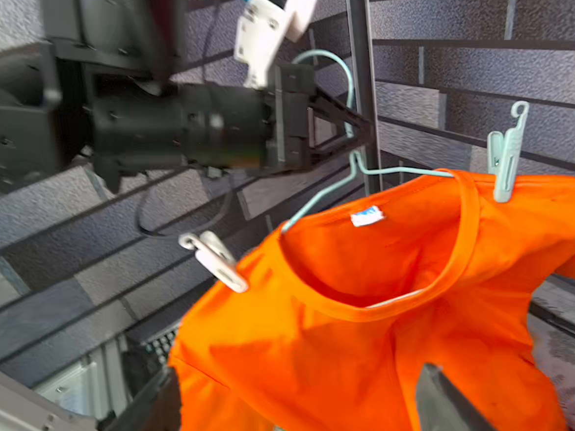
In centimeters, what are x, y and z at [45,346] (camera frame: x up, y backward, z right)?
(-23.5, -66.7, -46.9)

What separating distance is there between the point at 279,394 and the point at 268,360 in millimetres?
33

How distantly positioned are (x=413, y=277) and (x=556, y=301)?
435 mm

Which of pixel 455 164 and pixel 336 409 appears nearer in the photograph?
pixel 336 409

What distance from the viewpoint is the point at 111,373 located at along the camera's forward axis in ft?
2.21

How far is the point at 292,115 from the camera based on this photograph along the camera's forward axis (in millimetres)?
218

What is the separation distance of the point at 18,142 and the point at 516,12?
0.66 metres

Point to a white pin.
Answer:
(214, 262)

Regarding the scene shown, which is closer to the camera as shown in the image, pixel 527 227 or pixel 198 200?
pixel 527 227

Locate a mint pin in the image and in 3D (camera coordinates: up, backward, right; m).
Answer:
(504, 158), at (0.047, -0.280, 0.189)

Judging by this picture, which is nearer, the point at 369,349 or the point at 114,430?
the point at 114,430

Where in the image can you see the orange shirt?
(406,357)

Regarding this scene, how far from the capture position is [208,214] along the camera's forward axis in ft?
2.44

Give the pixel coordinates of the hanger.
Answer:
(406, 170)

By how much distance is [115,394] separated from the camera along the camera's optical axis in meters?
0.64

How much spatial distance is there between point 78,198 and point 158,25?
51.6 cm

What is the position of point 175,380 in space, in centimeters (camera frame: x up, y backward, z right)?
(-4.2, -9.4, -3.1)

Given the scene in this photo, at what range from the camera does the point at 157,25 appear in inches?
7.04

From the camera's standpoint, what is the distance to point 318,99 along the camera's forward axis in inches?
9.46

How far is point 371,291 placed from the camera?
1.062 ft

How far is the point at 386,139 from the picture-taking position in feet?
2.85
